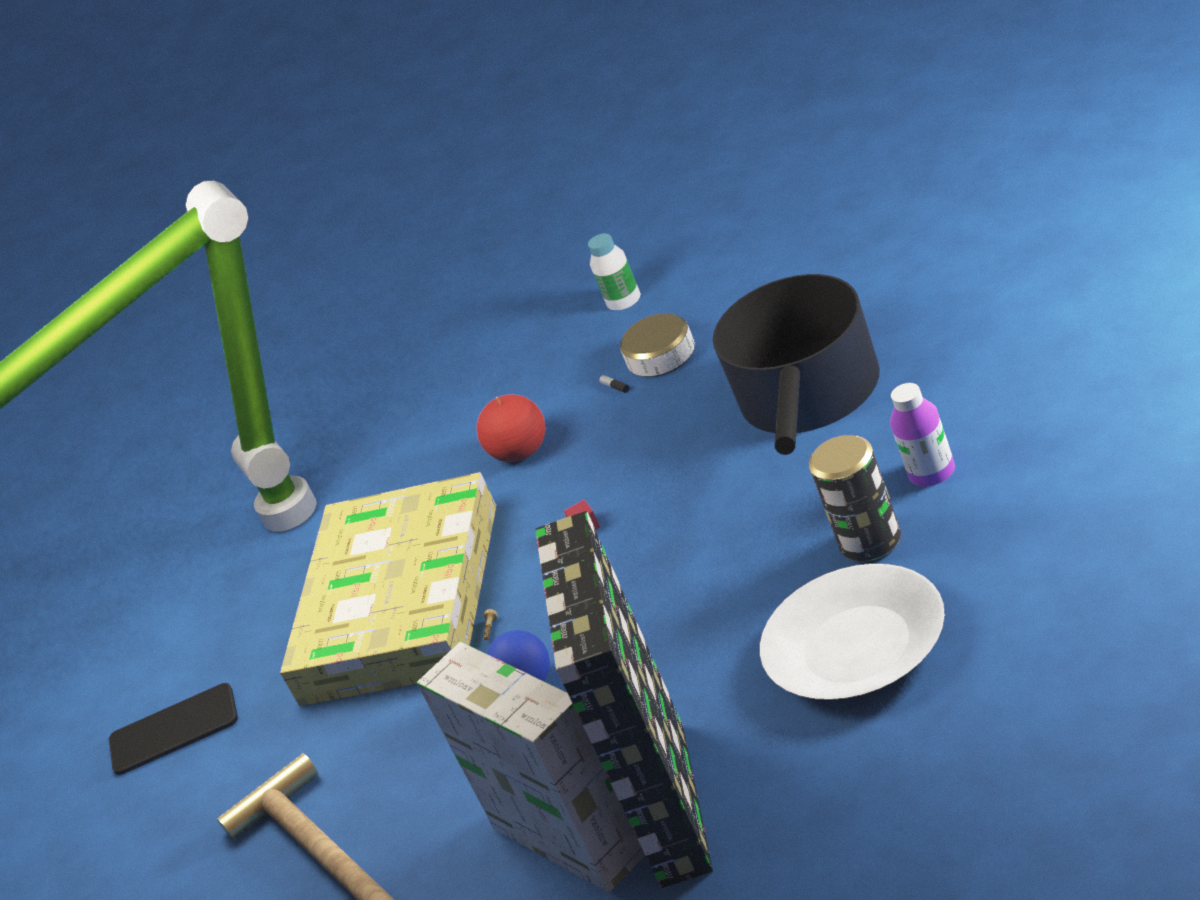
**Question:** From this vantage point, how far off is the box at (531, 764)?
**Answer:** About 2.24m.

**Question:** Tell me the distance from the viewpoint to the can at (855, 498).
**Answer:** I'd estimate 2.50m.

**Question:** From the camera's point of view, is the pot at (790, 336) more than 1m away?
**Answer:** Yep.

**Question:** Measure how far the bottle at (612, 273) and the can at (855, 498) are from each other.
**Answer:** I get 0.65m.

